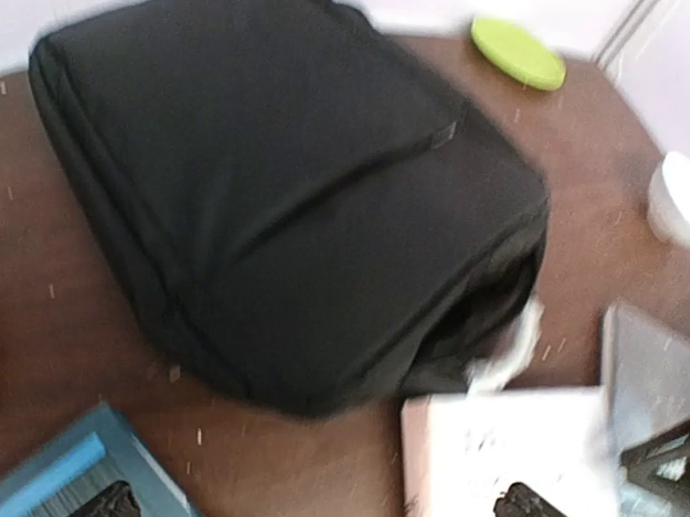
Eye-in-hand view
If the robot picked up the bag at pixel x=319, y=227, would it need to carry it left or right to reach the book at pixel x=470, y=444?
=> right
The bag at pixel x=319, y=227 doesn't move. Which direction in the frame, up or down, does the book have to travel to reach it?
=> up
